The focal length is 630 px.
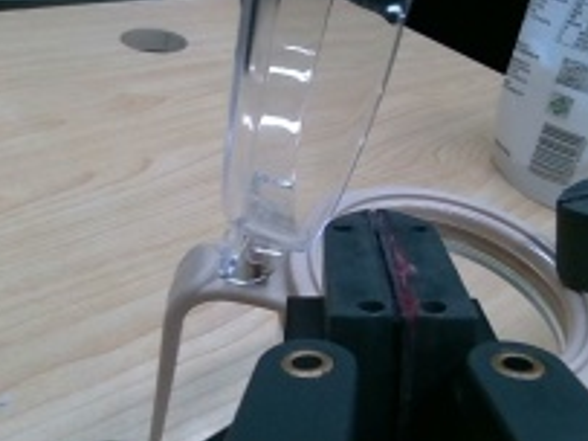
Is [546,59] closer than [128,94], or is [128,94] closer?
[546,59]

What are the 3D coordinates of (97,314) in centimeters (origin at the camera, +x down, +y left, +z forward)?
(3.7, 7.7, 24.9)

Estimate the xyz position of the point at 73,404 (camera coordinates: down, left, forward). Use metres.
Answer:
(0.063, 0.075, 0.215)

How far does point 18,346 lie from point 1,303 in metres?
0.024

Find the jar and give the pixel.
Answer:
(317, 73)

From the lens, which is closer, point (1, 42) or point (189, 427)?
point (189, 427)

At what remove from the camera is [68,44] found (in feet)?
1.481

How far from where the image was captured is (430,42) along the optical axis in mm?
583

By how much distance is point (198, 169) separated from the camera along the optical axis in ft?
1.135

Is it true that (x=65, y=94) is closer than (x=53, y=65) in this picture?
Yes

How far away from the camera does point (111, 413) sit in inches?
8.44

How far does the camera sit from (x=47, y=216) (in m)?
0.294

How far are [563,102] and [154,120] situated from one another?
0.235 metres

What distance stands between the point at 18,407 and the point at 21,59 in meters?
0.282

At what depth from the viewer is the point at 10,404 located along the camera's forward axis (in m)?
0.212

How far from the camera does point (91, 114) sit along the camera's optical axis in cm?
37.6

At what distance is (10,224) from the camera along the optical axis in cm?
28.5

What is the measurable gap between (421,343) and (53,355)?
0.619 ft
